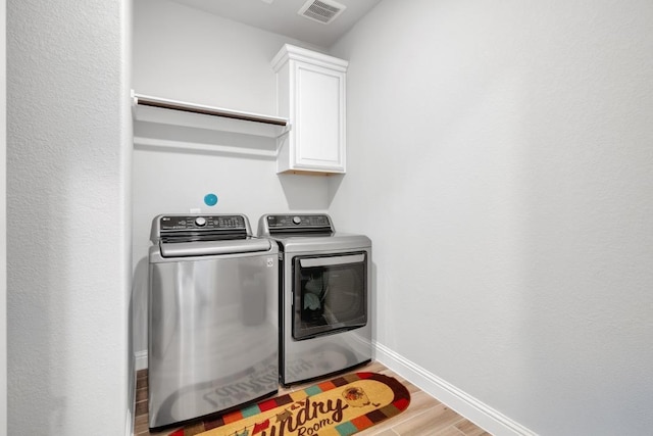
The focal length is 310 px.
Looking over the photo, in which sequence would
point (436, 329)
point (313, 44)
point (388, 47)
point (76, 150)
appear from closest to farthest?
1. point (76, 150)
2. point (436, 329)
3. point (388, 47)
4. point (313, 44)

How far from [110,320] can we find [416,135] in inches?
70.5

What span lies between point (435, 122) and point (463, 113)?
0.19 meters

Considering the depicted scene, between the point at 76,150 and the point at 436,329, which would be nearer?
the point at 76,150

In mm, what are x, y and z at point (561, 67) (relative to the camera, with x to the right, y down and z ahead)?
(947, -604, 1249)

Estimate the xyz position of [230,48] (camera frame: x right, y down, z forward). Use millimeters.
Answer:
(-749, -1315, 2408)

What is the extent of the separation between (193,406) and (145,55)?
2.22m

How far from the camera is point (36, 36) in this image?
0.99 meters

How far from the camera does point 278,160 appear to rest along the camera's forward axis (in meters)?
2.57

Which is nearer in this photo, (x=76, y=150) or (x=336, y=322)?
(x=76, y=150)

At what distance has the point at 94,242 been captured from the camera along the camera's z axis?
42.4 inches

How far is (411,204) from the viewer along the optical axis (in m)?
1.97

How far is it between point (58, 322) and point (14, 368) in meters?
0.17

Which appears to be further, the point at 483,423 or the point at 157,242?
the point at 157,242

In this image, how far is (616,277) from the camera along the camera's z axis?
111 cm

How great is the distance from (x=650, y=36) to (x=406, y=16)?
1.31m

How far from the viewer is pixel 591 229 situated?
46.2 inches

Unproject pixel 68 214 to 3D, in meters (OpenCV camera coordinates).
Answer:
(-0.86, -0.01, 1.04)

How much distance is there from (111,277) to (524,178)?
1.71 m

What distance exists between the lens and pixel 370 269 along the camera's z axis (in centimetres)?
219

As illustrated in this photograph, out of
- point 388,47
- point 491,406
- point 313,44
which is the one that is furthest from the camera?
point 313,44

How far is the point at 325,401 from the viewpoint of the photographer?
70.0 inches

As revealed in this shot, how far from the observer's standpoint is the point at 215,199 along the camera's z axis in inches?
91.8
